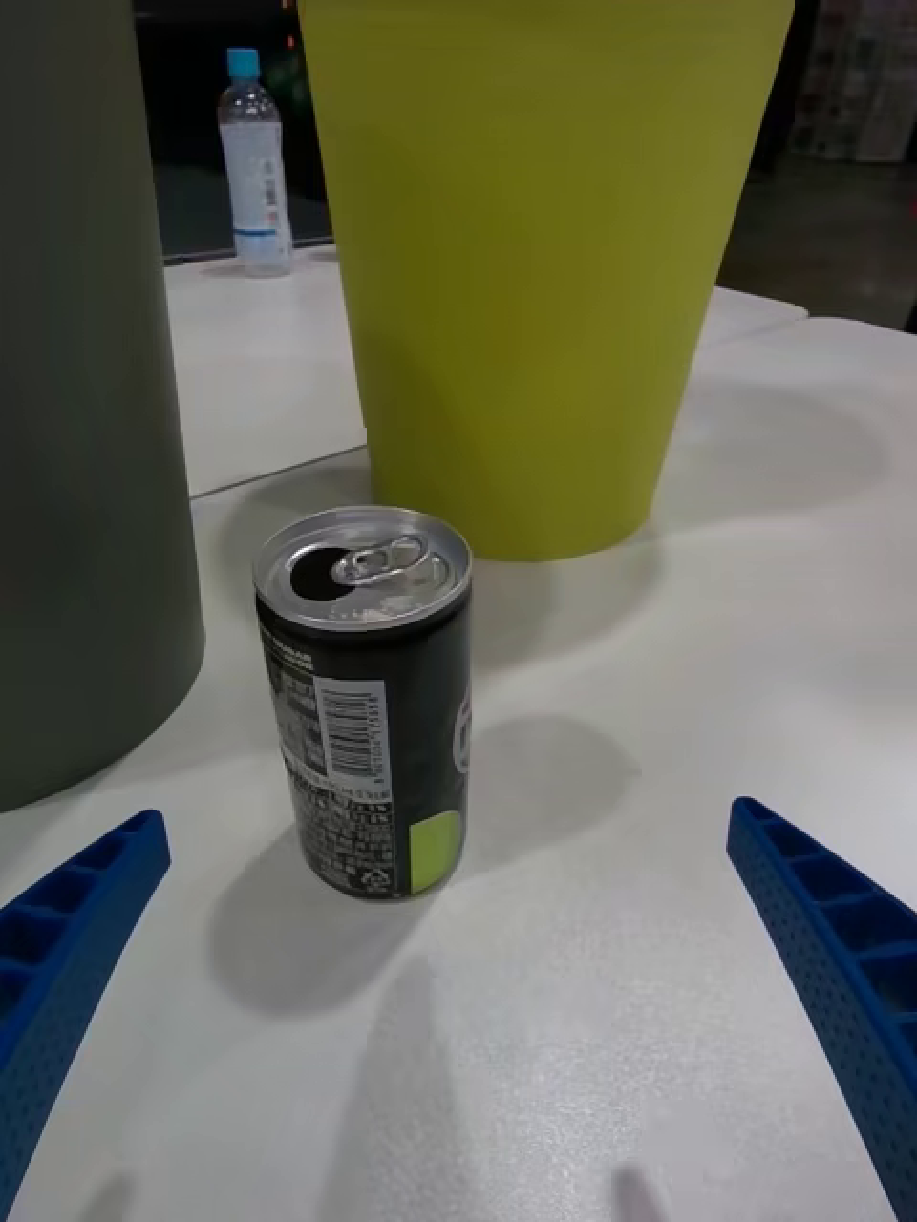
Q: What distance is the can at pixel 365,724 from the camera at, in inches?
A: 6.9 in
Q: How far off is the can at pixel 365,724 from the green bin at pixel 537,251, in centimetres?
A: 19.7 cm
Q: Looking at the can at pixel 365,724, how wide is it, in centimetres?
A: 5.0 cm
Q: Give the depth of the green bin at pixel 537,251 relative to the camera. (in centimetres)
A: 27.7 cm
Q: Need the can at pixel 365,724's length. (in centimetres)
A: 11.2 cm
